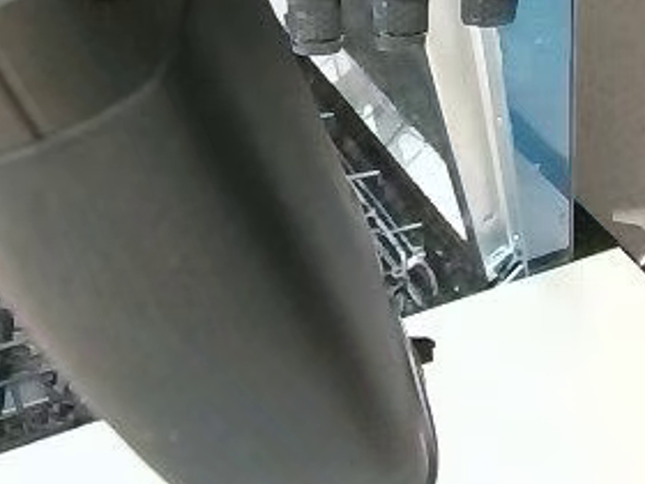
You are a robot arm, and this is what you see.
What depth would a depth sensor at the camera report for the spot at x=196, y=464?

roughly 8.9 cm

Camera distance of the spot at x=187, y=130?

roughly 6.0 cm

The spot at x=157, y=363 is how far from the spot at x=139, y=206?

roughly 2.0 cm

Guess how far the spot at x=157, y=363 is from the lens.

roughly 7.6 cm

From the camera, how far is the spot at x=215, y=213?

roughly 6.6 cm

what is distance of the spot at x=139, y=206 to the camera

roughly 6.3 cm

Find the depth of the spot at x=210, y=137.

roughly 6.2 cm

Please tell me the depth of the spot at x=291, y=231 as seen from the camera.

roughly 7.2 cm

